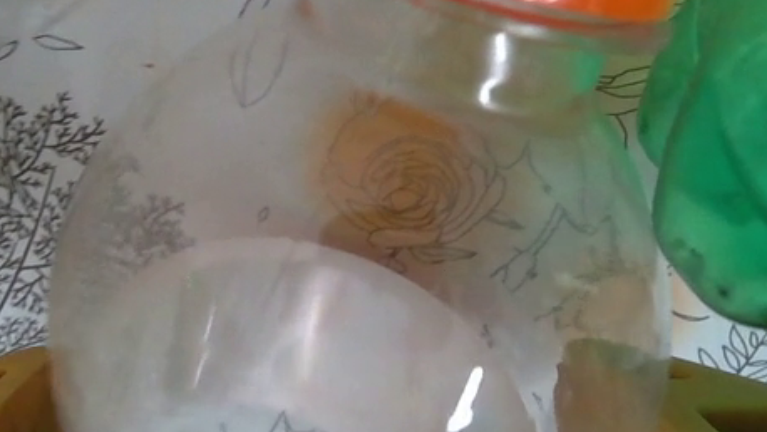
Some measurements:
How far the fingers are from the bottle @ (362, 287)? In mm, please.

34 mm

